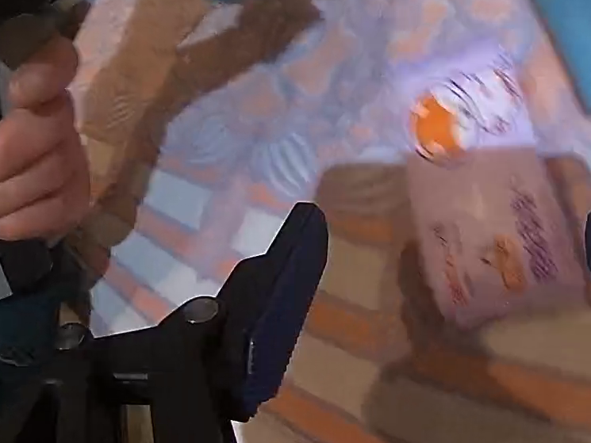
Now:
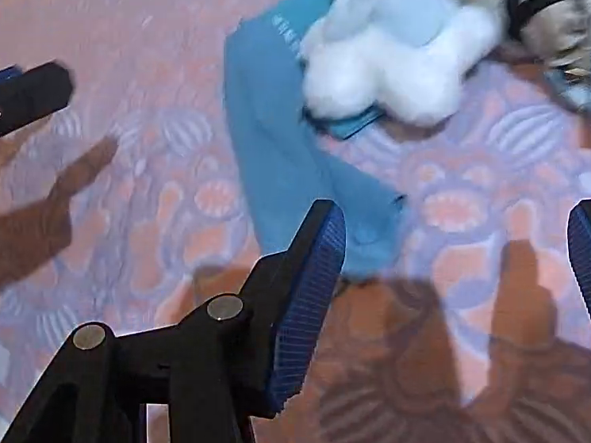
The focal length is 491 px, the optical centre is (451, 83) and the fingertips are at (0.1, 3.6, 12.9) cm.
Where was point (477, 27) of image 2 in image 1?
out of view
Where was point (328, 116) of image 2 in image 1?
out of view
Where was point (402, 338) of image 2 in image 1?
out of view
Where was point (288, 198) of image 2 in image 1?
out of view
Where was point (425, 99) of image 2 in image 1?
out of view
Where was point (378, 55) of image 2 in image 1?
out of view
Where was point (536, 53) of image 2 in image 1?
out of view
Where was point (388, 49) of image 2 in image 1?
out of view
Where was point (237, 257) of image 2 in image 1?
[525, 63]
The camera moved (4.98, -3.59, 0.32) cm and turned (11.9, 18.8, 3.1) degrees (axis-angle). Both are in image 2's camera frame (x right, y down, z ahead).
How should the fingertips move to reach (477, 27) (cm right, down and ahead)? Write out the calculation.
Same point in image 1: out of view, so can't triangulate
Estimated depth ≈ 18.0 cm
Right of the camera = (x − centre x) × depth / focal length = (477 − 451) × 18.0 / 491 = 1.0 cm
Down from the camera = (y − centre y) × depth / focal length = (27 − 83) × 18.0 / 491 = -2.1 cm
From the fingertips = (right, down, depth) − fingertips = (1.0, -2.1, 18.0) − (0.1, 3.6, 12.9) = (0.9, -5.7, 5.1) cm
Between the fingers? no
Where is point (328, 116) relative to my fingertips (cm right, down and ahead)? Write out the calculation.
Same point in image 1: out of view, so can't triangulate
Estimated depth ≈ 18.0 cm
Right of the camera = (x − centre x) × depth / focal length = (328 − 451) × 18.0 / 491 = -4.5 cm
Down from the camera = (y − centre y) × depth / focal length = (116 − 83) × 18.0 / 491 = 1.2 cm
From the fingertips = (right, down, depth) − fingertips = (-4.5, 1.2, 18.0) − (0.1, 3.6, 12.9) = (-4.6, -2.4, 5.1) cm
Between the fingers? no
